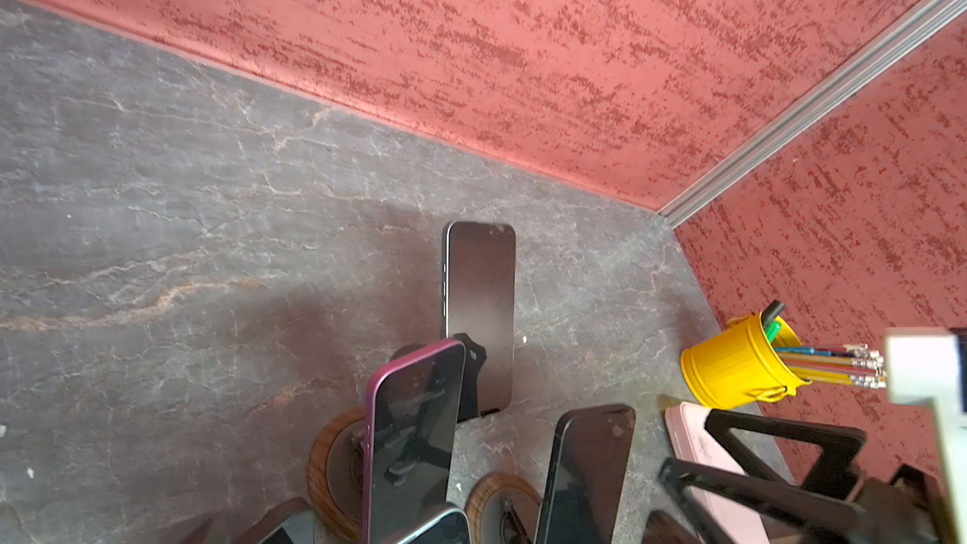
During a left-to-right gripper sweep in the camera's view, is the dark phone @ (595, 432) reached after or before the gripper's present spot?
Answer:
After.
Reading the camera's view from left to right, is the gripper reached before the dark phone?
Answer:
Yes.
